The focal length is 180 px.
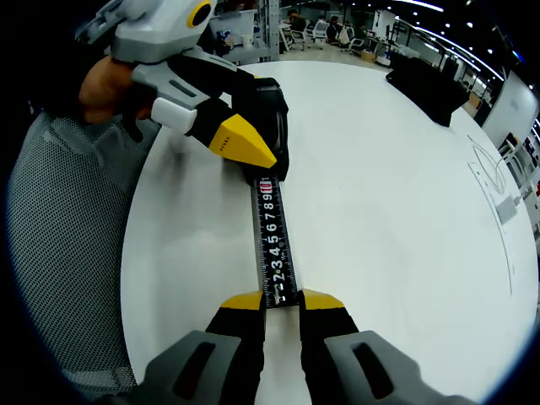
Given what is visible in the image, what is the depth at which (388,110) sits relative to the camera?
0.256m

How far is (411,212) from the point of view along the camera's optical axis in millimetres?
155

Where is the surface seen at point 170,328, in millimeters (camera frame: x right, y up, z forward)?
(-91, -105, 107)

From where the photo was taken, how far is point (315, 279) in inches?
5.12

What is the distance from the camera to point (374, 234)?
0.479 feet

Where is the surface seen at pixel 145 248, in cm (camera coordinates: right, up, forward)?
(-13.4, -4.2, 14.3)

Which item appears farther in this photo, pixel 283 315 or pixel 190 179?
pixel 190 179

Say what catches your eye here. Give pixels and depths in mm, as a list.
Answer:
- blade [272,245]: 131 mm
- tape measure [268,105]: 120 mm

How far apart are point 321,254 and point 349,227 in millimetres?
36

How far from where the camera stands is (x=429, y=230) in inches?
5.63

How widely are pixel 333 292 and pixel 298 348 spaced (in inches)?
2.10

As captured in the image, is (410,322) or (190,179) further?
(190,179)

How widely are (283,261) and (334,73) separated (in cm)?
45.4

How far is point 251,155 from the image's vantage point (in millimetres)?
124

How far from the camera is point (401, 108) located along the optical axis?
269 mm

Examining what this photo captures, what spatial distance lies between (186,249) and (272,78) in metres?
0.169

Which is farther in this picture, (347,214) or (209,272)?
(347,214)

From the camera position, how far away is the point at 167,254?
0.141 m
